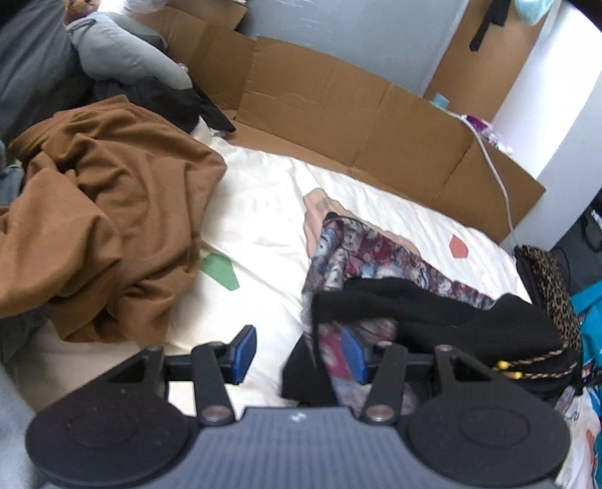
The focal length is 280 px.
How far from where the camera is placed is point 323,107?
1.718ft

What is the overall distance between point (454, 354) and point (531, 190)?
0.658m

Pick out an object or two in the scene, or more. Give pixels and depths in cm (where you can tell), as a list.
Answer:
- cream bedsheet (263, 217): 35.7 cm
- rumpled brown garment (101, 211)
- black garment (444, 320)
- white cable (500, 181)

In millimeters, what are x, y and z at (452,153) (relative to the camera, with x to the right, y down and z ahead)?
(329, -232, 502)

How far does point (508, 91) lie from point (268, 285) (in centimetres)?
94.8

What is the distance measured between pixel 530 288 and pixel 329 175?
0.525 meters

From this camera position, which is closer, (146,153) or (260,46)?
(146,153)

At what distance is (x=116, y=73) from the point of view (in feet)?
0.891

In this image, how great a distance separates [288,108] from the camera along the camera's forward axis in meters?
0.541

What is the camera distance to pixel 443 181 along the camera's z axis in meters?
0.549

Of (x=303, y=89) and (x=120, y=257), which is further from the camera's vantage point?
(x=303, y=89)

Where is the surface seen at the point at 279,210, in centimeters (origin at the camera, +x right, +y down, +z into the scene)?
(-3.0, -6.9, 37.6)

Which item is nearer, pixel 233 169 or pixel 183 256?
pixel 183 256

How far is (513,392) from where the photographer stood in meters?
0.052

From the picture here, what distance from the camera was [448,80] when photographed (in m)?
0.613

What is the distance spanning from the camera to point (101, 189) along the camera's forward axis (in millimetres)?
206

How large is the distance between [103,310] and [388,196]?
509mm

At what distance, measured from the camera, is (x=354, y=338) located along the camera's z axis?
115 millimetres
